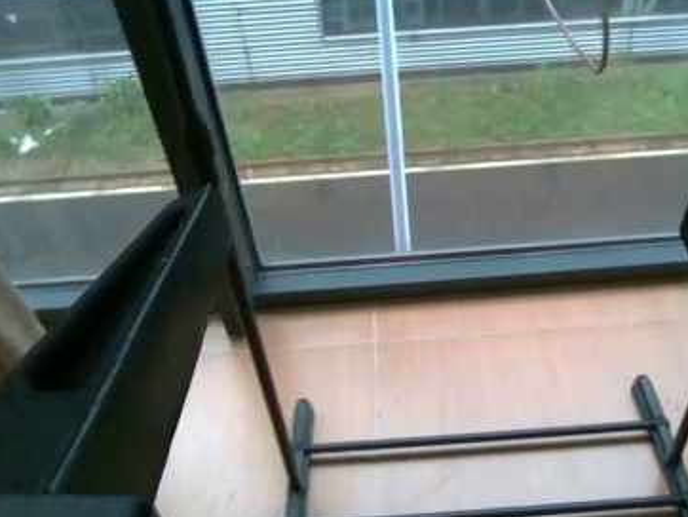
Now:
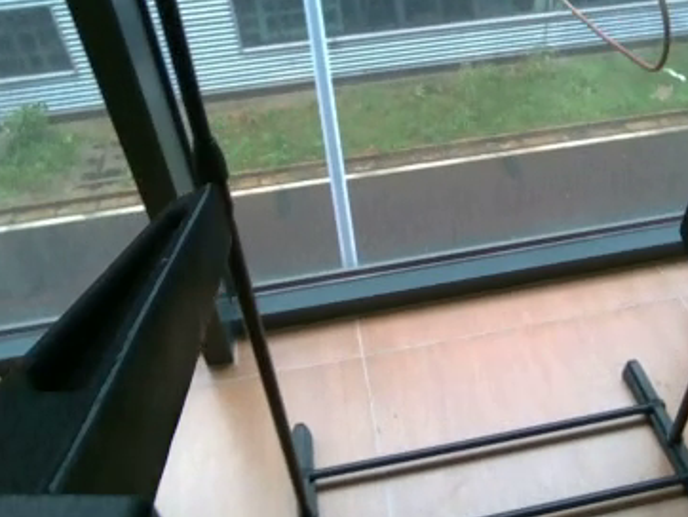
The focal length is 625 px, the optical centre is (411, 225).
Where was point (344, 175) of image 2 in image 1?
[405, 168]
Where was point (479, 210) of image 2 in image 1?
[536, 212]
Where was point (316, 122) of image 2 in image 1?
[383, 113]
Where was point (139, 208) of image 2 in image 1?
hidden
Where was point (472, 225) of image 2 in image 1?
[527, 226]
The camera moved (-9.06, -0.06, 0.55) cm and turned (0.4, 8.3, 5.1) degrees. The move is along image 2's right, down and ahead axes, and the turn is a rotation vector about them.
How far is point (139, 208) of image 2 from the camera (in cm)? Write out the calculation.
Same point in image 1: hidden, so can't triangulate
Depth ≈ 130.2 cm
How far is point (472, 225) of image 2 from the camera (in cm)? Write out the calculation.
Same point in image 1: (527, 226)
Lens distortion: small
With the camera's turn undone = (527, 226) rotated by (-0.4, -8.3, -5.1) degrees = (435, 224)
Parallax in x = 435 - 472 = -37 px
Pixels from centre = 435 - 411 = 24 px
Depth = (focal length × move right - pixels from centre × move ahead) / parallax = (625 × (-9.06) - 24 × 0.55) / (-37) = (-5662.5 - 13.2) / (-37) = -5675.7 / (-37) = 153.4 cm
